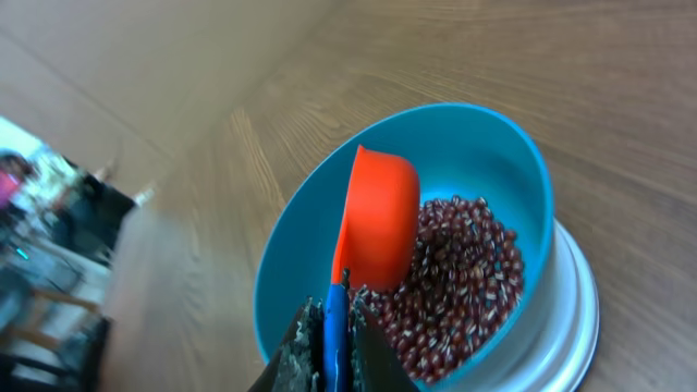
Depth reading at the scoop at pixel (x=379, y=218)? Use cm.
14.0cm
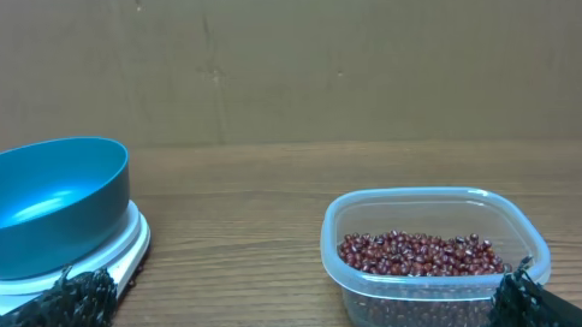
Depth reading at the brown wall at pixel (x=310, y=34)? Use cm.
55.8cm
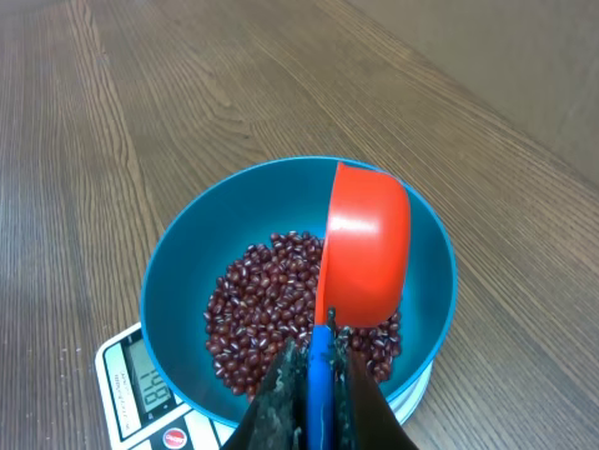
Depth reading at pixel (x=75, y=158)? Use cm.
46.7cm
